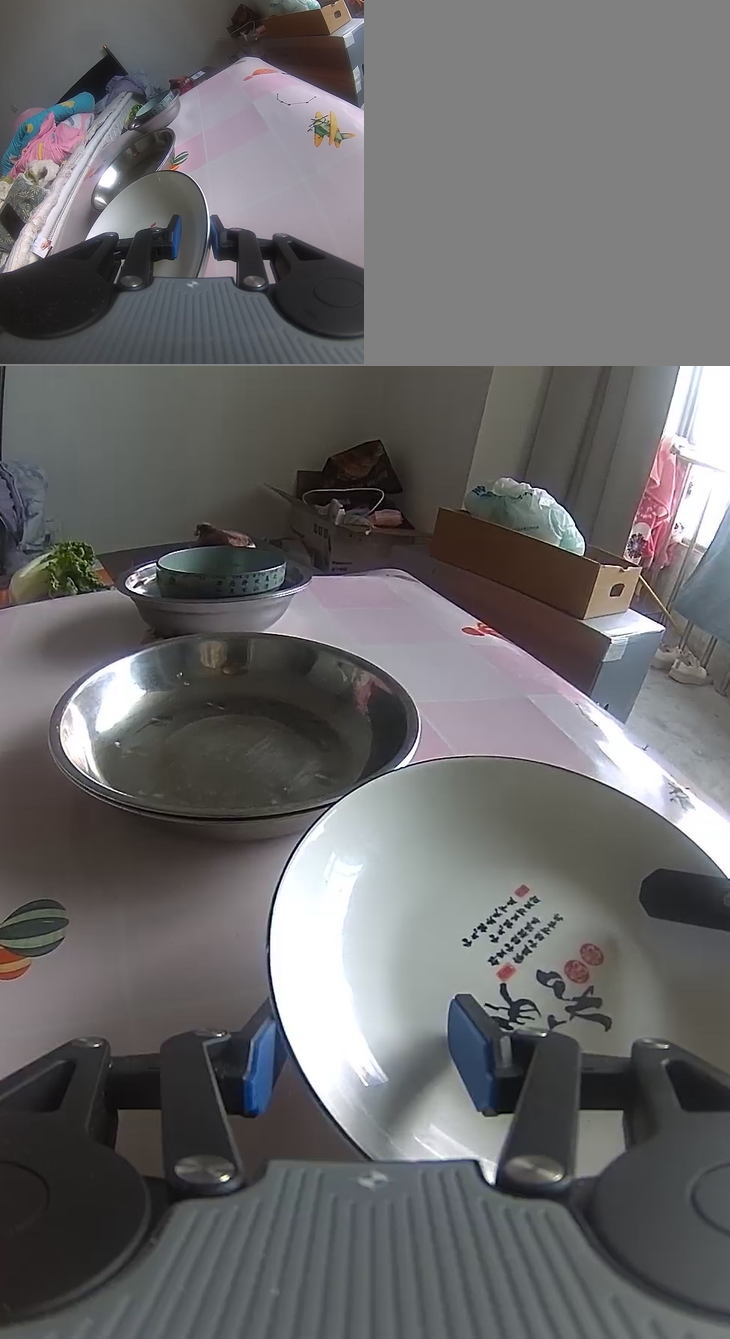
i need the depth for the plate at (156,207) Estimated at 20.0cm.
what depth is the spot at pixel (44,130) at The spot at pixel (44,130) sits about 96.3cm away.
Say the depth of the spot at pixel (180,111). 52.8cm from the camera.
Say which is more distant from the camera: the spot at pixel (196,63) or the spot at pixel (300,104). Looks like the spot at pixel (196,63).
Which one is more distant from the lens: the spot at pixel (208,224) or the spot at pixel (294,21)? The spot at pixel (294,21) is deeper.
